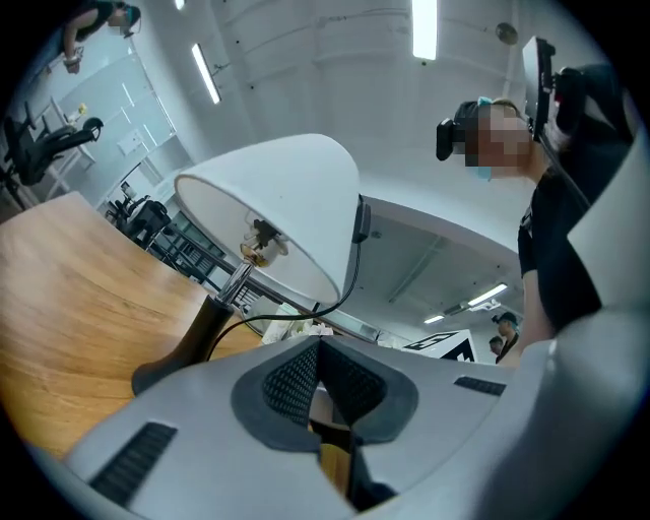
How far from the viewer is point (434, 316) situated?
421.7cm

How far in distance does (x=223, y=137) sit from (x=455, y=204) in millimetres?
4304

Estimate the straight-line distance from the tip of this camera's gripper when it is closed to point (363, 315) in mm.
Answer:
5469

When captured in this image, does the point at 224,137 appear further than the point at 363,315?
No

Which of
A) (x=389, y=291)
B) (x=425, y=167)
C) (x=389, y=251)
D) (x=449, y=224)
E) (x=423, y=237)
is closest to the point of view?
(x=449, y=224)

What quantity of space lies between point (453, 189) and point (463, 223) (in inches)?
21.79

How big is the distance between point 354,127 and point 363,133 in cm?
15.1

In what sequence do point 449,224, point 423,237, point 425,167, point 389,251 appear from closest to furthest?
point 449,224 < point 425,167 < point 423,237 < point 389,251

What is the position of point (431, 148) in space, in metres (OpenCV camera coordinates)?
(1.434, -1.502, 1.545)

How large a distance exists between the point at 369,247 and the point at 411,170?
193.0 centimetres

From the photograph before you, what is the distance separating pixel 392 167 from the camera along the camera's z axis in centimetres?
155.9

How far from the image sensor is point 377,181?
4.703ft

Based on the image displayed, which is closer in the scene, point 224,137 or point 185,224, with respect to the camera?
point 224,137

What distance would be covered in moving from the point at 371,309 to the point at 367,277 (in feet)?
4.369

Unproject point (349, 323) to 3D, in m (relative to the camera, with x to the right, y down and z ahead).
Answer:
(0.836, 2.095, 4.805)

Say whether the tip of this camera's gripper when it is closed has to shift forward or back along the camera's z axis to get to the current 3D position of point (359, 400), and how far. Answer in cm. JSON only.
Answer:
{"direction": "back", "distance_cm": 4.5}

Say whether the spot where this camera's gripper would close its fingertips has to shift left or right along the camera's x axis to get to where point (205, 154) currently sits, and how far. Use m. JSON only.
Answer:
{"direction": "left", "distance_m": 2.723}

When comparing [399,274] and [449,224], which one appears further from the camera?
[399,274]

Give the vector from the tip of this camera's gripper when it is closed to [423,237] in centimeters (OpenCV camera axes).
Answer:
(176.4, -46.8, 235.9)

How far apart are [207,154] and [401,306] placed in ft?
22.857

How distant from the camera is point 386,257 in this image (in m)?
3.335

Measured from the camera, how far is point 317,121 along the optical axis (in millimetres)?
1919

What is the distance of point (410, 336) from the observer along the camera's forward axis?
4723 millimetres

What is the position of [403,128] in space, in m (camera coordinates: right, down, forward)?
(1.052, -1.755, 1.529)

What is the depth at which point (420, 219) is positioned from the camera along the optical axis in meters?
1.184

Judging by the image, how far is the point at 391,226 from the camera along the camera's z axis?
2.588 metres

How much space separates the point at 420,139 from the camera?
1527 millimetres
